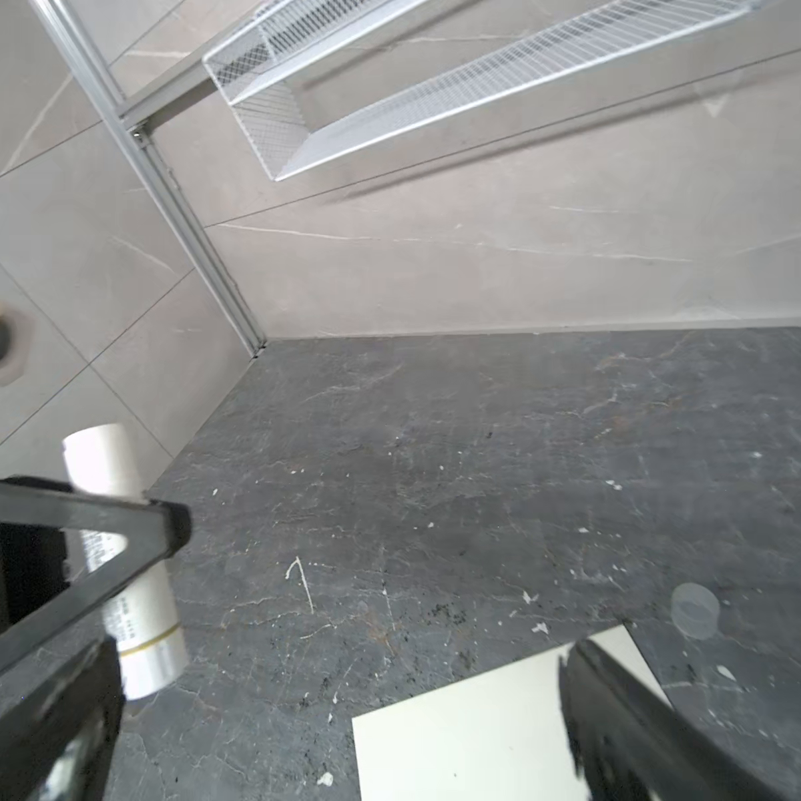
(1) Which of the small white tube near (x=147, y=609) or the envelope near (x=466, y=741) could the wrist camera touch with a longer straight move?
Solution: the envelope
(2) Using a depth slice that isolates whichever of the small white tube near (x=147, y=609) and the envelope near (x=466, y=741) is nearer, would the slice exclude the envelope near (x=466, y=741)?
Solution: yes
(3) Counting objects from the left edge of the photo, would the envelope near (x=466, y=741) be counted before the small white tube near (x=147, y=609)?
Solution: no
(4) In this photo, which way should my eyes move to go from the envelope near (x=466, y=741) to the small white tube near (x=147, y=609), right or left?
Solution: left
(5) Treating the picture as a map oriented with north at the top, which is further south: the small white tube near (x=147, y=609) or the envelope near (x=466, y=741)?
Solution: the envelope
